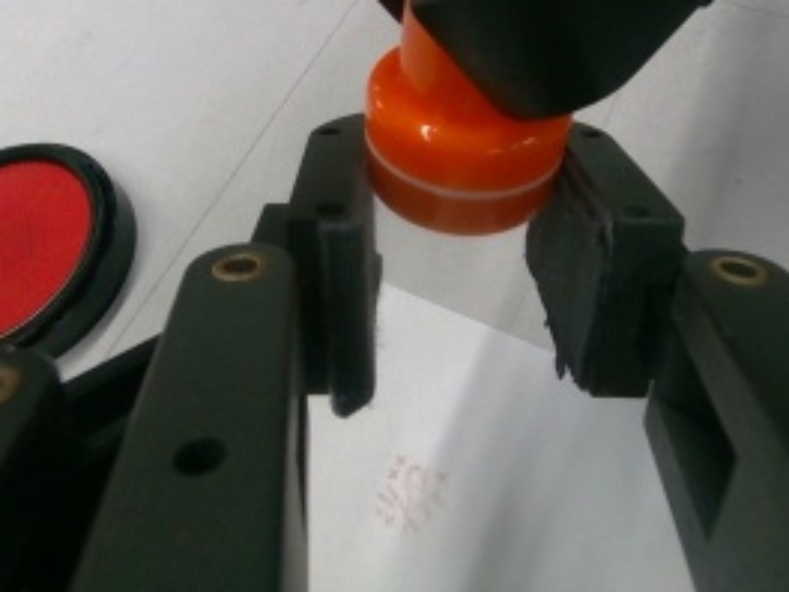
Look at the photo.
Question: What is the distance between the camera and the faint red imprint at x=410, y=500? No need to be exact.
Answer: Maybe 5in.

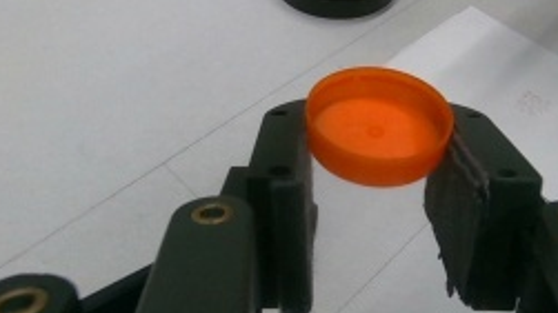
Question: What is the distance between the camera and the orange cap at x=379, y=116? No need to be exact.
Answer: Maybe 5in.

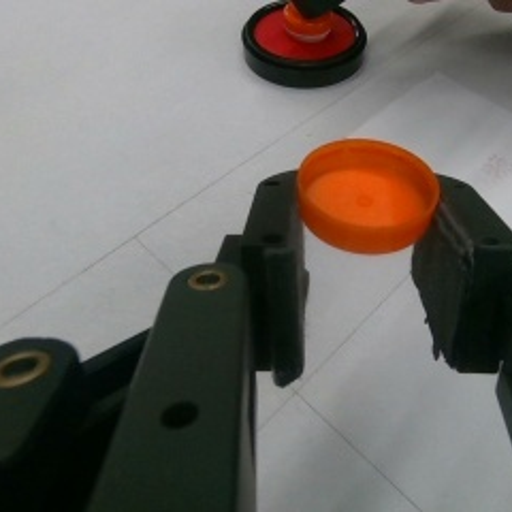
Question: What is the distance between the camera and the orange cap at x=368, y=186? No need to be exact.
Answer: Maybe 4in.

